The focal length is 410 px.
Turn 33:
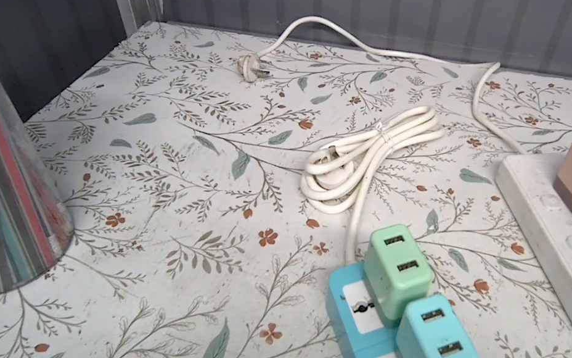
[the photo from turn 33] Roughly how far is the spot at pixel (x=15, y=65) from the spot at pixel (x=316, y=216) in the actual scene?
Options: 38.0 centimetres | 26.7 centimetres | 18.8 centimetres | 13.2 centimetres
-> 38.0 centimetres
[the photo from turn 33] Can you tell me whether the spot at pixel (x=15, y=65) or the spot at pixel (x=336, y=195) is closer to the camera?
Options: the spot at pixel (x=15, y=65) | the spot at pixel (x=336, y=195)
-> the spot at pixel (x=336, y=195)
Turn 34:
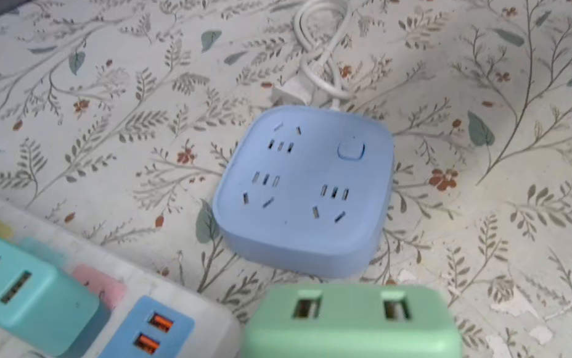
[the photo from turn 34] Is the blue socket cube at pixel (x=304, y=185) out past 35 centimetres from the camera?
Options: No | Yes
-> No
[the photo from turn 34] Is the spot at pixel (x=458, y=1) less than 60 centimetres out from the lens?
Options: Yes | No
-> Yes
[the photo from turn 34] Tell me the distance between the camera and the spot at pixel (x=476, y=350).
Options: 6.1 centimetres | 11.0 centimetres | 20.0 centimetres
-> 20.0 centimetres
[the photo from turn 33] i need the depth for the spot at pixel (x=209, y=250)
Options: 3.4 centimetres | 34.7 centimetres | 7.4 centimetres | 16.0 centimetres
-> 34.7 centimetres
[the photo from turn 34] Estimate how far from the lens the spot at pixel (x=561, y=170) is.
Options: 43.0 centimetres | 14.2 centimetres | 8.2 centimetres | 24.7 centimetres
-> 24.7 centimetres
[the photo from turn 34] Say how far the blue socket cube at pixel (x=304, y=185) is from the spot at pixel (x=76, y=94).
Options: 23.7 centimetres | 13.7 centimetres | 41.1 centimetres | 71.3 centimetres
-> 23.7 centimetres
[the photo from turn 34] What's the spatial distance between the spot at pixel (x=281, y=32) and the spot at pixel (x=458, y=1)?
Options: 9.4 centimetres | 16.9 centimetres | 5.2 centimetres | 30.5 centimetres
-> 16.9 centimetres
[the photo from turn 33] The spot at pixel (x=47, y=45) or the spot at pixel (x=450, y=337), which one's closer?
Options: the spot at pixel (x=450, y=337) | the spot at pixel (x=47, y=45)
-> the spot at pixel (x=450, y=337)
